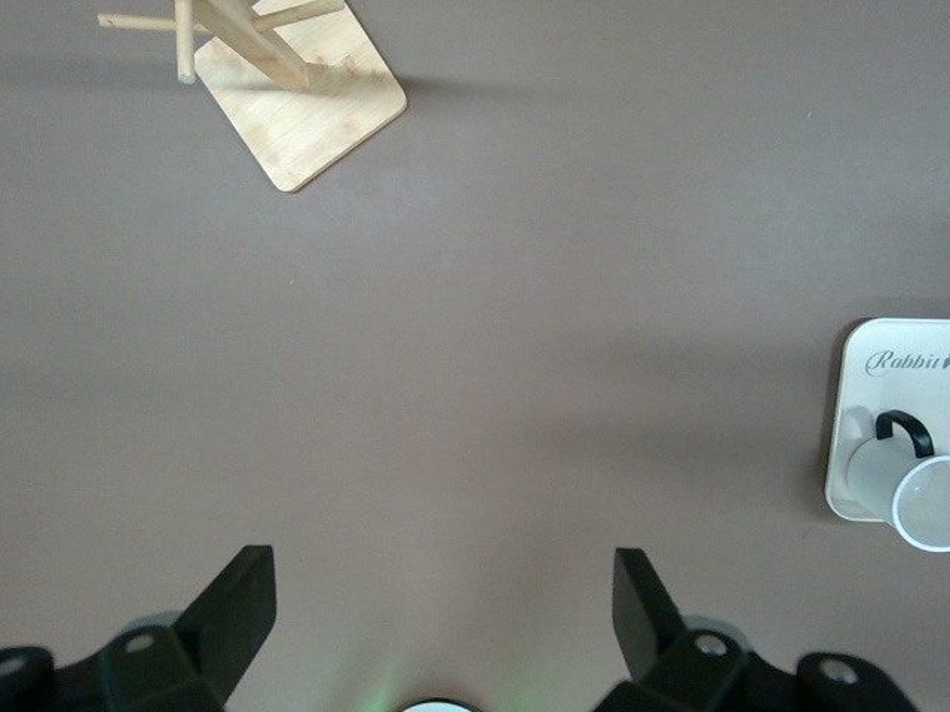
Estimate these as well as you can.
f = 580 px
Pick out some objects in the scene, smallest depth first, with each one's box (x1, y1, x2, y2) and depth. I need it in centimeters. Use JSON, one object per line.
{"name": "white mug", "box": [846, 411, 950, 552], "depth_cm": 53.4}
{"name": "wooden mug rack", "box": [98, 0, 407, 191], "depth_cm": 55.9}
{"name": "white tray", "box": [825, 319, 950, 522], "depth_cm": 59.5}

